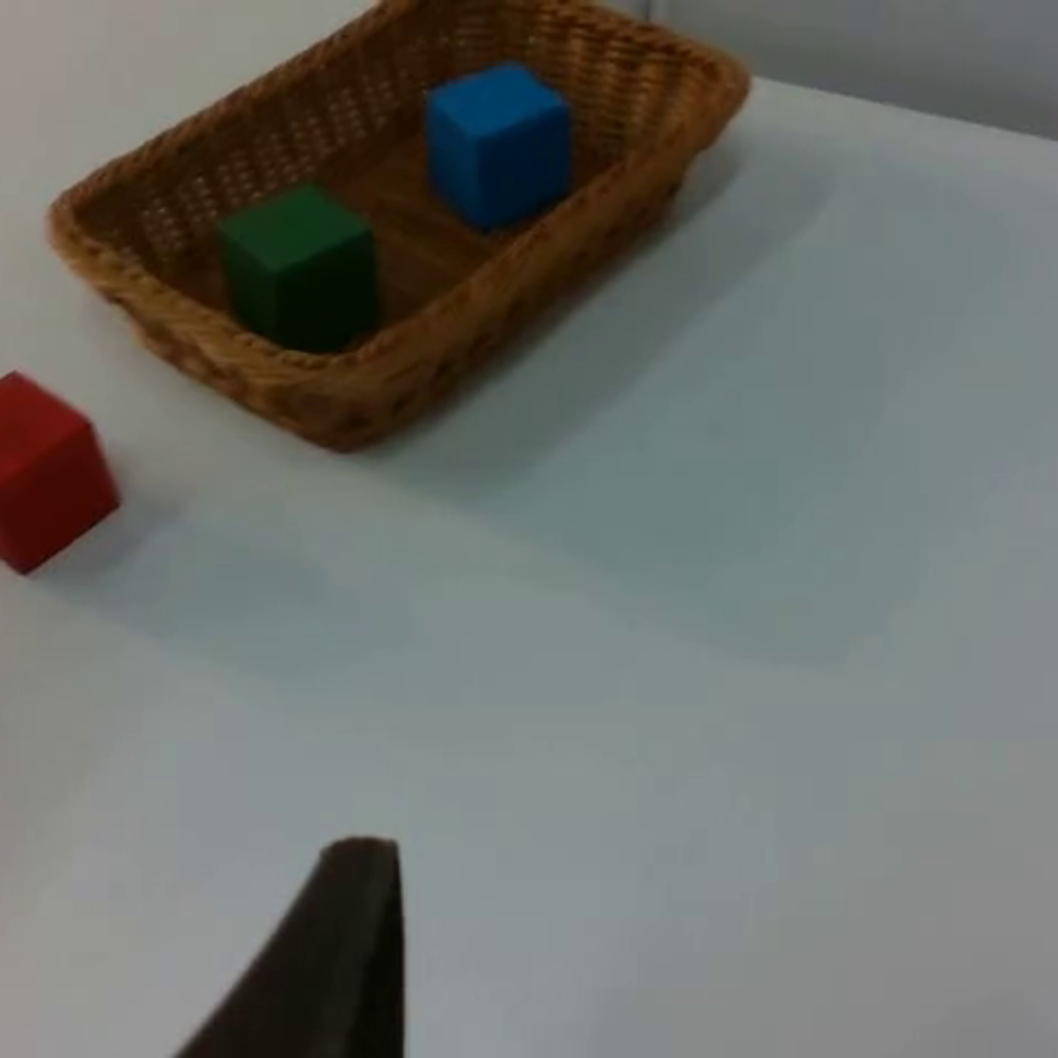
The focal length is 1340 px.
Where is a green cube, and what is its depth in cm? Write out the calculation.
Position in the image: (300, 265)
Edges: (226, 279), (375, 262)
Size in pixels = √((375 − 226)² + (279 − 262)²) = 150 px
Real size ≈ 6.6 cm
Depth = focal length × real size / size in pixels = 1340 × 6.6 / 150 = 59.0 cm
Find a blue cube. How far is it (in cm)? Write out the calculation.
Position in the image: (499, 144)
Edges: (499, 65), (499, 228)
Size in pixels = 228 − 65 = 163 px
Real size ≈ 7.5 cm
Depth = focal length × real size / size in pixels = 1340 × 7.5 / 163 = 61.7 cm
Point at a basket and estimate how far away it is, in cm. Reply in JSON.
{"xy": [353, 397], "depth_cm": 50.3}
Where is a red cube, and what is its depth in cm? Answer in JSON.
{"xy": [16, 468], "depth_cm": 50.0}
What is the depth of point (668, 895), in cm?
42.1
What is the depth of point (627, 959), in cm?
40.8
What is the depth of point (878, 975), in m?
0.40
